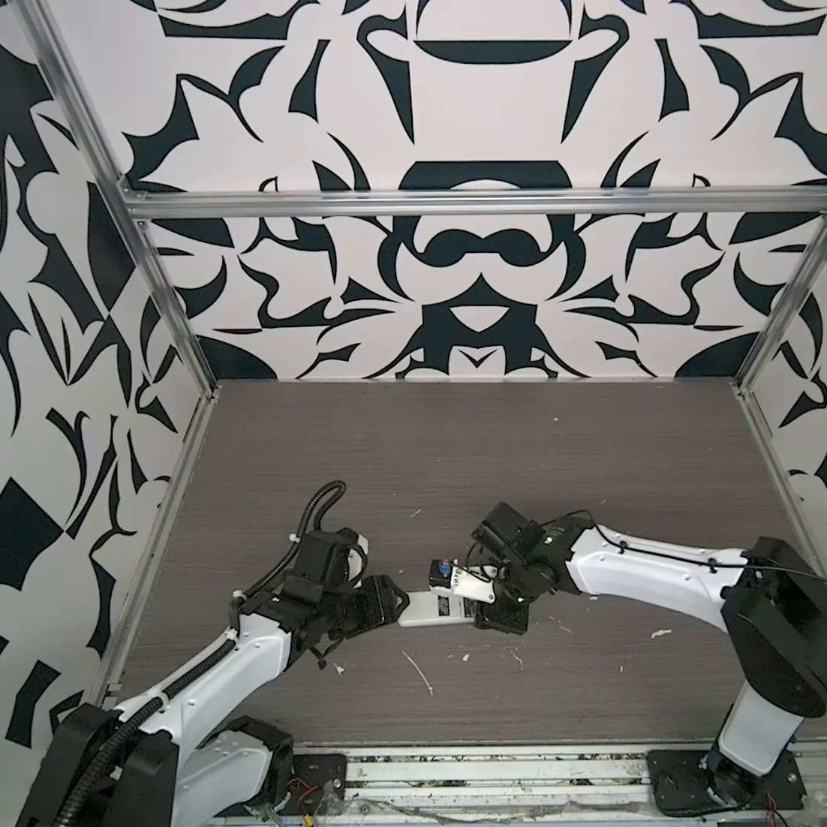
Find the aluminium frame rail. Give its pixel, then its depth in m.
(502, 204), 0.935 m
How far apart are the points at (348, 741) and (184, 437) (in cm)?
72.4
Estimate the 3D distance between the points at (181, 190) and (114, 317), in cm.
23.8
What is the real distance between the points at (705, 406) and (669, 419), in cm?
9.2
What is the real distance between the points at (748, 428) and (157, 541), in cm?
118.7
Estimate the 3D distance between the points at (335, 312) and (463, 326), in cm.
25.8
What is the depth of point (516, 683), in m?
0.85
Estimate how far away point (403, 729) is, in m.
0.80
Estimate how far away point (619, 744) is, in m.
0.81
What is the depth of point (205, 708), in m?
0.49
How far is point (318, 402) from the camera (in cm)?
123.3
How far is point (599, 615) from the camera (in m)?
0.91
